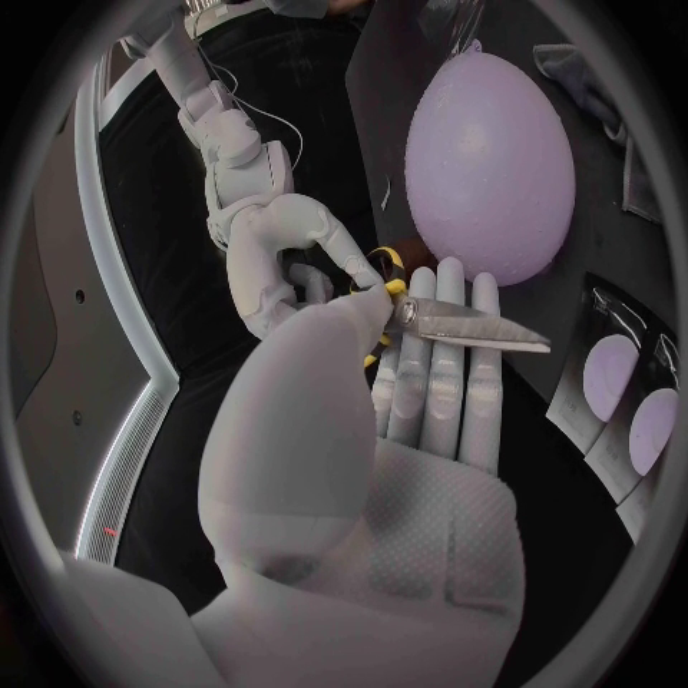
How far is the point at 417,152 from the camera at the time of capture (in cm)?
12.3

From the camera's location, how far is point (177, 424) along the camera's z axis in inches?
37.27

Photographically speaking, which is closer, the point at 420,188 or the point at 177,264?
the point at 420,188

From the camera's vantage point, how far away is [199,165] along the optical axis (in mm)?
805

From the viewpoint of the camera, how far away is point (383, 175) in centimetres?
48.0

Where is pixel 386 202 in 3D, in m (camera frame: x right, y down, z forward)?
(0.119, -0.342, 0.520)

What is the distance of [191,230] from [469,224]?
1.458 meters

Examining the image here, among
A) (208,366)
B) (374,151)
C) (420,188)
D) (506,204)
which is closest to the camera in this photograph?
(506,204)

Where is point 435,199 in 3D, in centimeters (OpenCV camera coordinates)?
(6.9, -9.0, 12.7)

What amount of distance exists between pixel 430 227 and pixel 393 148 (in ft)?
1.257

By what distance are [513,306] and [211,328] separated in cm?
157.2

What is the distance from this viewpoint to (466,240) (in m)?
0.123

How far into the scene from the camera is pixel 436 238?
0.494 ft

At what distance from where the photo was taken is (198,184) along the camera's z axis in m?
0.847

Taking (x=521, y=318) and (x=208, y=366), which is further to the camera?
(x=208, y=366)

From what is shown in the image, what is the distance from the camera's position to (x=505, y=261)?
4.50 inches

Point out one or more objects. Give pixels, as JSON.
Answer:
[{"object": "blades", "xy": [473, 327]}]

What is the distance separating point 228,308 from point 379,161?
46.33 inches
